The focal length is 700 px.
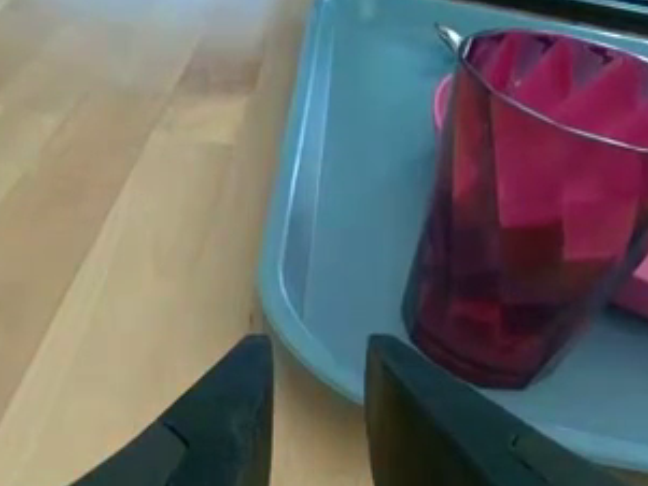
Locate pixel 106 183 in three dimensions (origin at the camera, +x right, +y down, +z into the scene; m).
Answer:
(-0.111, -0.030, 0.344)

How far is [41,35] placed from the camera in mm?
465

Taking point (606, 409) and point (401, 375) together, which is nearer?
point (401, 375)

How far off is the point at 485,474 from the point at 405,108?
0.43 metres

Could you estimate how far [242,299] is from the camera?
29.9 cm

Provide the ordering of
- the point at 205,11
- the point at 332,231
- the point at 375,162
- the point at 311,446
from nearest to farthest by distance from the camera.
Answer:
the point at 311,446 → the point at 332,231 → the point at 375,162 → the point at 205,11

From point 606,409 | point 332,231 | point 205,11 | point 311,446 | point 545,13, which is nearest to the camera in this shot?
point 311,446

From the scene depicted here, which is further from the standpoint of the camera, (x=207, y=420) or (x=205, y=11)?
(x=205, y=11)

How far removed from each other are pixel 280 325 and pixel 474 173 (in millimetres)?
89

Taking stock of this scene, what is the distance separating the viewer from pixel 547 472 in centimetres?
6.6

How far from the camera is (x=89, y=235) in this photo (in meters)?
0.31

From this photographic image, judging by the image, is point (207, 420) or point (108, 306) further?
point (108, 306)

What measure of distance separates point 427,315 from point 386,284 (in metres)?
0.05

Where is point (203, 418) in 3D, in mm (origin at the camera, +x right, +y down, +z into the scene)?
(-13, 19, 73)

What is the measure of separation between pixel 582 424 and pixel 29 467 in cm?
20.6

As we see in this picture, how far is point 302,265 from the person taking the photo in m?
0.32

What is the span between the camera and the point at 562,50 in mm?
280

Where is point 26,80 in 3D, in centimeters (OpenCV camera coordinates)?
(-18.2, -9.9, 40.8)

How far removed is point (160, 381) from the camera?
255mm

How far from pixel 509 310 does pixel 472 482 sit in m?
0.20

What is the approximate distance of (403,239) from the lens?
0.36 metres

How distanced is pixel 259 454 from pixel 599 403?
0.820ft

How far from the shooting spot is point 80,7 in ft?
1.70
